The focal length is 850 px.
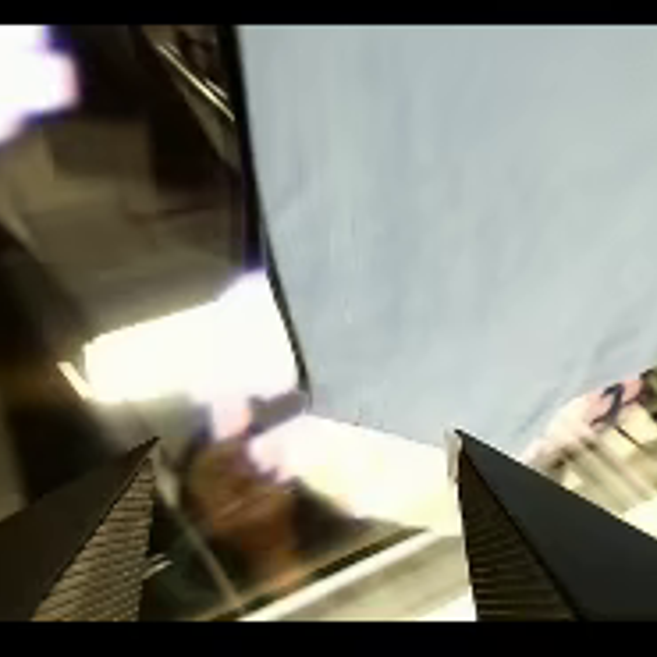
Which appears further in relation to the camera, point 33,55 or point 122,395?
point 122,395

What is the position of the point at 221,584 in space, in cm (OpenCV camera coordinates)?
(-3.3, 8.0, 26.4)

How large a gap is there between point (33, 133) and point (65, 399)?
0.07 m

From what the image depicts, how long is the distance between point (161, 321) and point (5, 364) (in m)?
0.04

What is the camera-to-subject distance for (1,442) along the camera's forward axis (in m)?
0.19

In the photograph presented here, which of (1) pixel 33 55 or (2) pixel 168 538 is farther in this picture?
(2) pixel 168 538

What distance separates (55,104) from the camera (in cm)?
15.1

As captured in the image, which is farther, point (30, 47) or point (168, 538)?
point (168, 538)

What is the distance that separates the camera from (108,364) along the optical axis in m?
0.19

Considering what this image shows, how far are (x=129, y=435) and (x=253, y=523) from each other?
2.43 inches

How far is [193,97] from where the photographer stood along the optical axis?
16.3cm

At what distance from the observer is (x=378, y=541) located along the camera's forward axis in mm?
294

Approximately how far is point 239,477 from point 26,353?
79mm

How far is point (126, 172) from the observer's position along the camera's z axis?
6.52 inches

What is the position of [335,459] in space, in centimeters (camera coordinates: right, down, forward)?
(0.2, 3.9, 25.4)

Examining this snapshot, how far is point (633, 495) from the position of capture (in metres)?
0.37

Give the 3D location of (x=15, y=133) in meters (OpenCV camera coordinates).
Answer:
(-0.056, -0.035, 0.151)

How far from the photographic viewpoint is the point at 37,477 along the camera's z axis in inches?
7.91

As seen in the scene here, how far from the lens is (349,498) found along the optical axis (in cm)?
27.0

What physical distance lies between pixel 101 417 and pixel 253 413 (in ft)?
0.14

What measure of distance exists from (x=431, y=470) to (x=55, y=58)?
0.607 ft
